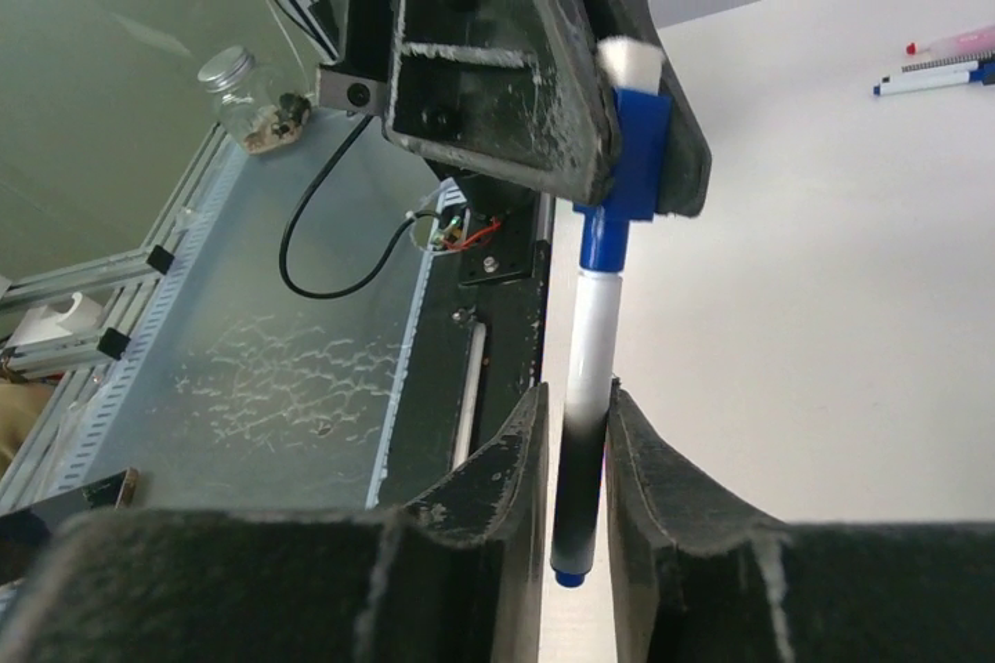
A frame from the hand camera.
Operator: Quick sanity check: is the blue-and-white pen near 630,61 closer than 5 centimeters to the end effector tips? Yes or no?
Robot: No.
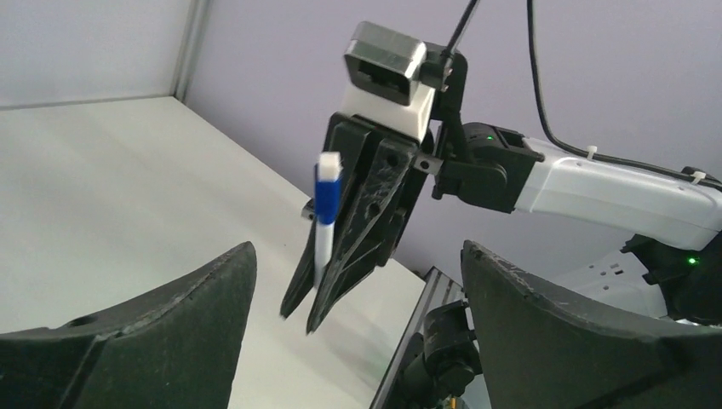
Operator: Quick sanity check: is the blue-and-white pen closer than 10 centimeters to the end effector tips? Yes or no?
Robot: Yes.
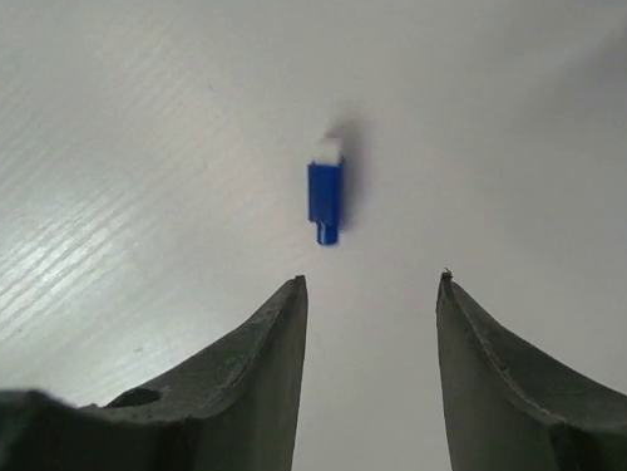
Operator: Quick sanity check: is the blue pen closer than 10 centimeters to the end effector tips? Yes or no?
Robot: Yes.
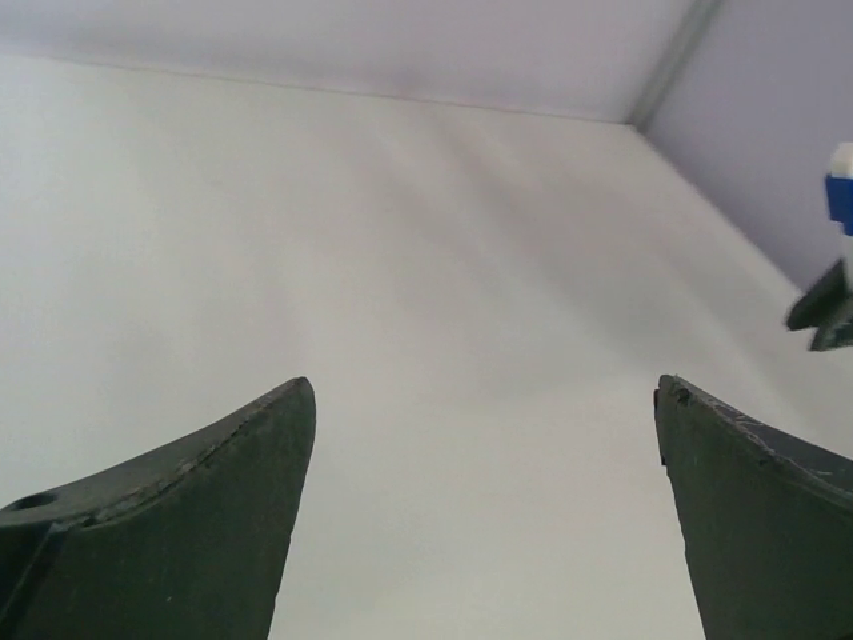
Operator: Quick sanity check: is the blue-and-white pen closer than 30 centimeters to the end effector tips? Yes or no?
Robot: Yes.
